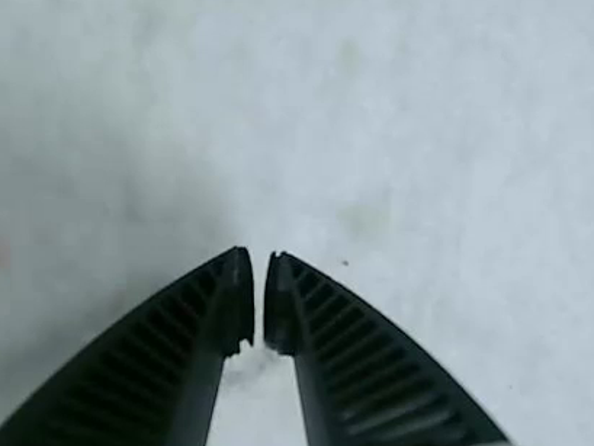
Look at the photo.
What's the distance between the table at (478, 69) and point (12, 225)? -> 10.5 cm
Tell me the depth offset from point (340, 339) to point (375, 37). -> 4.0 cm
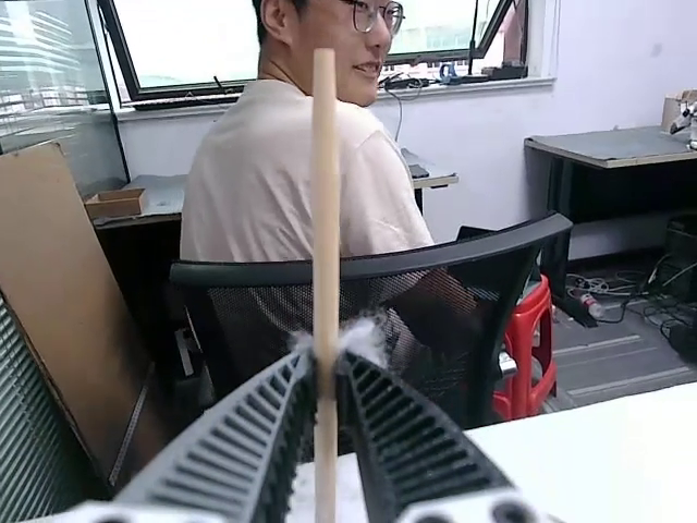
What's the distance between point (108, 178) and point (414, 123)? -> 124.5 cm
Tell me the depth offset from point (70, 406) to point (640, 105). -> 118.6 cm
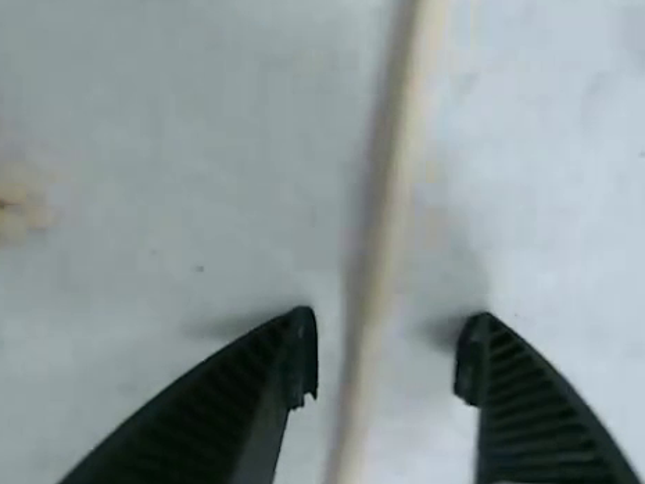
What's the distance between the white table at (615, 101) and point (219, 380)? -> 9.1 cm
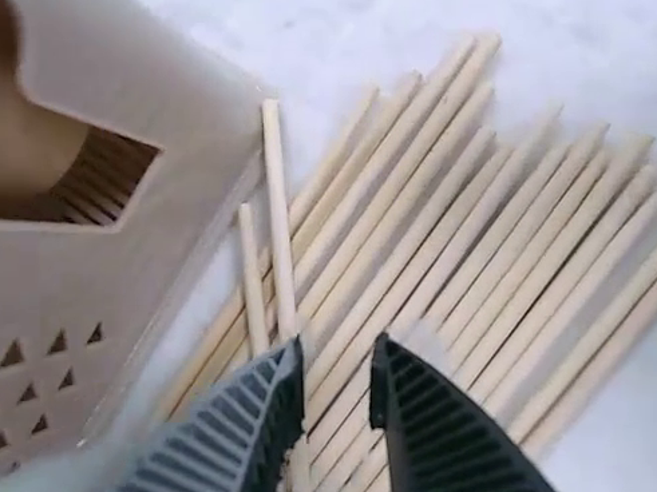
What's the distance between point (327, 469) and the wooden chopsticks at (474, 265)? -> 7.8 cm
